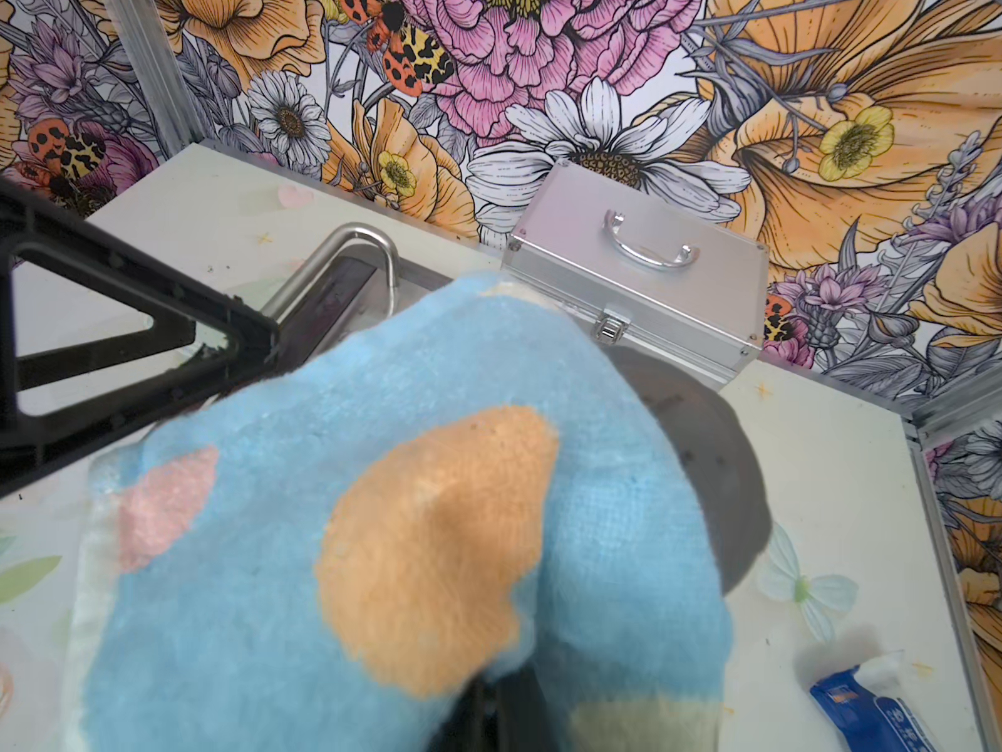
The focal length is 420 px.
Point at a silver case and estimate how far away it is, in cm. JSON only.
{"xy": [688, 314], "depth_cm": 39.6}
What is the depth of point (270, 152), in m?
0.652
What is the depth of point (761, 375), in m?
0.591
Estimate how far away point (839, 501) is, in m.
0.512
